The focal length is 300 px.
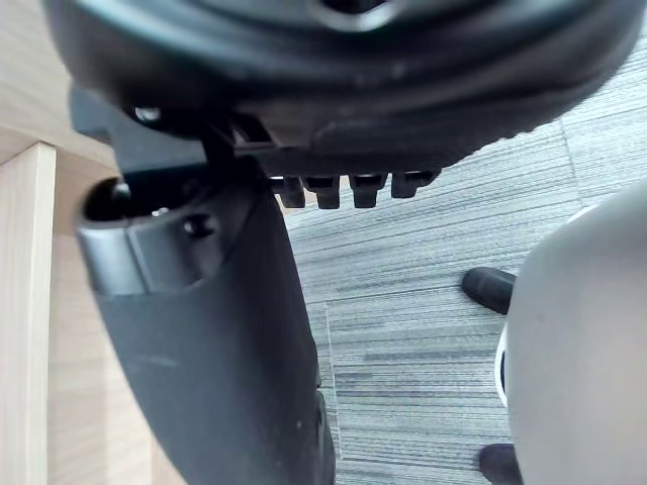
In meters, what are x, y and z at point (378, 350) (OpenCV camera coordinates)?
(0.096, 0.208, 0.610)

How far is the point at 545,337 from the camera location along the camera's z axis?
0.176 metres

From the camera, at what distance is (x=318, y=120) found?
0.052 metres

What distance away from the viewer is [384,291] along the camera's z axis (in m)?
0.620

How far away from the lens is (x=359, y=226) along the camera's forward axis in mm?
663

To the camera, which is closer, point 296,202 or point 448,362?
point 296,202

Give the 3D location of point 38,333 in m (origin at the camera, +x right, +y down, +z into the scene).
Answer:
(-0.299, 0.090, 0.306)

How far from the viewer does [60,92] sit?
11.12 inches

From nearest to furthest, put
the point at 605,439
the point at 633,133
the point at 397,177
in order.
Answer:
the point at 397,177, the point at 605,439, the point at 633,133

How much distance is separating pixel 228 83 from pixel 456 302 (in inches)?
23.32

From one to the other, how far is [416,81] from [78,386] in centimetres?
81.4

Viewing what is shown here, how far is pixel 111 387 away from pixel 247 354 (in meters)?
0.818

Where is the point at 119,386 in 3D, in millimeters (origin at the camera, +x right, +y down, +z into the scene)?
(-477, 317, 683)

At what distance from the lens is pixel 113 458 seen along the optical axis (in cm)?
63.3

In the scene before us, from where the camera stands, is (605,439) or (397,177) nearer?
(397,177)

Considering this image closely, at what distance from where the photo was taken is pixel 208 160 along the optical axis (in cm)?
5.1

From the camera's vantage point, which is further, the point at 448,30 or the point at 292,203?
the point at 292,203

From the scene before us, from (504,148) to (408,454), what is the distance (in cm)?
59.6

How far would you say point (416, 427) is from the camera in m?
0.563

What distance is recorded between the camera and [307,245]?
0.707m

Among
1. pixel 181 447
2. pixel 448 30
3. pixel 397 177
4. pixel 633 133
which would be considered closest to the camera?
pixel 448 30

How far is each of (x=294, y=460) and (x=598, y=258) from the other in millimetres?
170

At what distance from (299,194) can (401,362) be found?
0.562 meters
